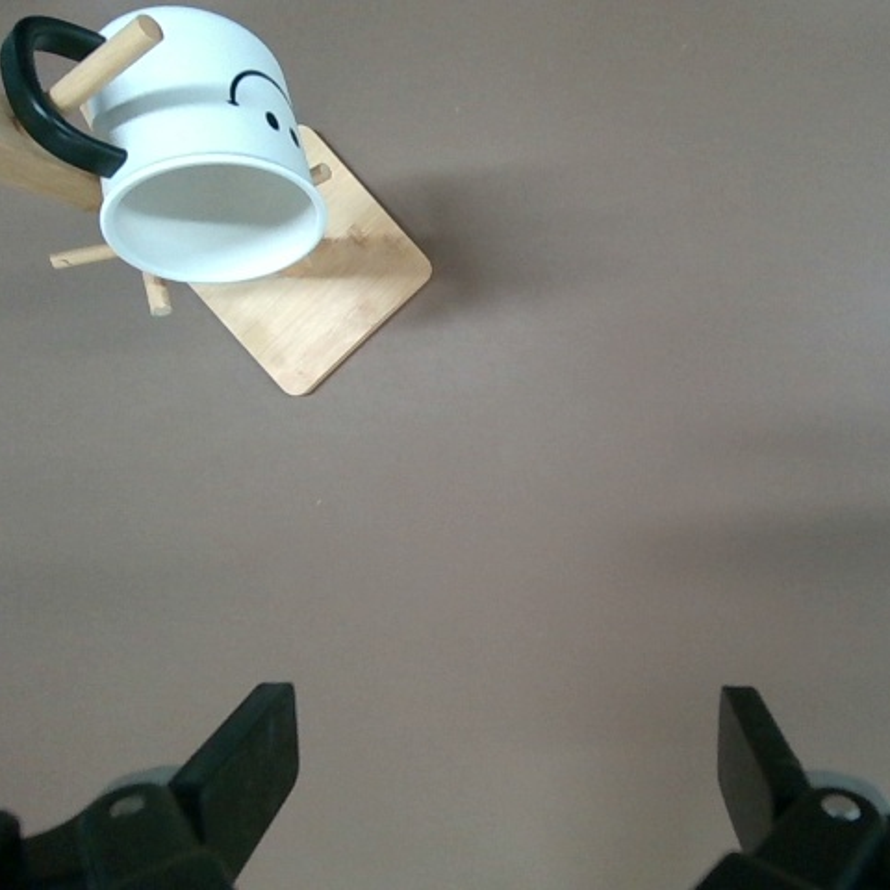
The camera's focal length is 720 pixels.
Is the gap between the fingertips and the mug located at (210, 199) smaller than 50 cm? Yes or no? yes
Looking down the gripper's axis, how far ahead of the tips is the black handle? 14.0 cm
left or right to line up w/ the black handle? left
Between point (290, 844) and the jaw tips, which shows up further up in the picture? the jaw tips
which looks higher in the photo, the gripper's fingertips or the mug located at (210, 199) the mug located at (210, 199)
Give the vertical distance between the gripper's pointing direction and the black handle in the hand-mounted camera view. up 21.7 cm
